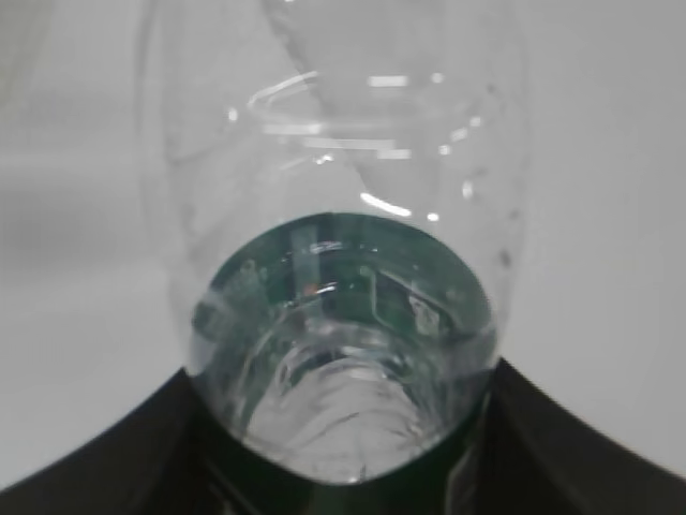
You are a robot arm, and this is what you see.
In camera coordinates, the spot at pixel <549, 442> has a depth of 7.5 cm.
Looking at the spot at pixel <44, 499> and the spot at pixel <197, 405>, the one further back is the spot at pixel <197, 405>.
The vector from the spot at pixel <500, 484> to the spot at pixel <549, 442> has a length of 1.5 cm.
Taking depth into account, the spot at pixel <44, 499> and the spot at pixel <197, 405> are 2.8 cm apart.
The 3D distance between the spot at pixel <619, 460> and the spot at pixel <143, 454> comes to 6.4 cm.
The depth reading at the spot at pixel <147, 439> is 7.6 cm.
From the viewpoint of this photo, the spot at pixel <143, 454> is 7.2 cm away.
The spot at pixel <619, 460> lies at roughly 7.0 cm from the camera.
